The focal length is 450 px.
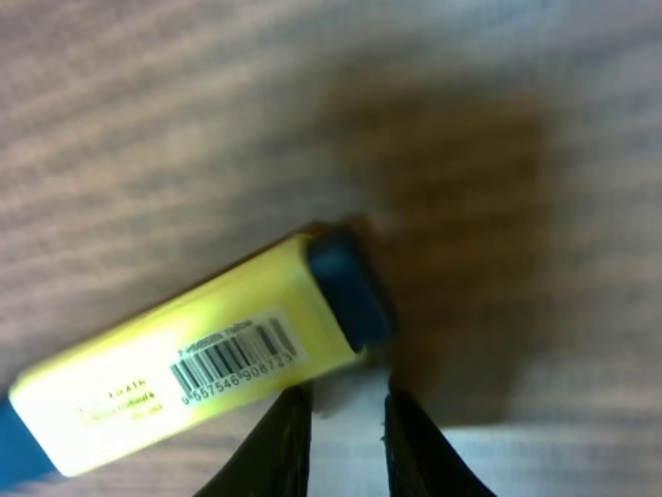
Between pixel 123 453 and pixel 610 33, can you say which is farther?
pixel 123 453

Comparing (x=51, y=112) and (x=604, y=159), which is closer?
(x=604, y=159)

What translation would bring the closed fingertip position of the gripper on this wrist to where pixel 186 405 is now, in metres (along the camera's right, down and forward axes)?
(-0.035, -0.001, 0.002)

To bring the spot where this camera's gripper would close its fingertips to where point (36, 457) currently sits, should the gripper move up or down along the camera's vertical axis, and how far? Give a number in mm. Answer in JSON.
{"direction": "down", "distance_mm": 18}

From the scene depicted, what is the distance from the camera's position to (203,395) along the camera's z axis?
0.312ft

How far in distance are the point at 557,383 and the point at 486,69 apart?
0.204 feet

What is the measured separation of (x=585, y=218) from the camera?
7.9 centimetres

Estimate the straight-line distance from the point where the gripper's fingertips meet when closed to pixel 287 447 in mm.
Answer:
27

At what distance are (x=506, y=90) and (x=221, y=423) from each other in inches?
3.77

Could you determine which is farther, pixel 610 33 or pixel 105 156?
pixel 105 156

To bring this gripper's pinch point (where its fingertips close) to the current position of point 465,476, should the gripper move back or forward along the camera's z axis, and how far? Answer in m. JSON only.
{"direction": "back", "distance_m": 0.036}

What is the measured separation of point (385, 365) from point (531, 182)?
47mm

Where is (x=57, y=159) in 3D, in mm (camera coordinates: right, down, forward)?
(-60, -19, 100)

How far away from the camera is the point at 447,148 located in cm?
8.1

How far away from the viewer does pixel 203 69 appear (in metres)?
0.087

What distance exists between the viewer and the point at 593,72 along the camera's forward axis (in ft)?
0.238

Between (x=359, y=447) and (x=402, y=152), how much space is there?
2.63 inches

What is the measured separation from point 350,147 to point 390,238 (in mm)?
19

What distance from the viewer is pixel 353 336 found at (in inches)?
3.36

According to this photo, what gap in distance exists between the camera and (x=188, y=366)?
9.4 cm

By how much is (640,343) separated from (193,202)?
93 mm

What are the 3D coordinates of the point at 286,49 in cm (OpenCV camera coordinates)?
(-0.8, -3.7, 8.3)

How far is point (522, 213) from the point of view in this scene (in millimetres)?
81

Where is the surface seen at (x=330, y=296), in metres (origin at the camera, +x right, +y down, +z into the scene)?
(0.000, 0.009, 0.083)

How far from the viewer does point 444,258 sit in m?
0.086
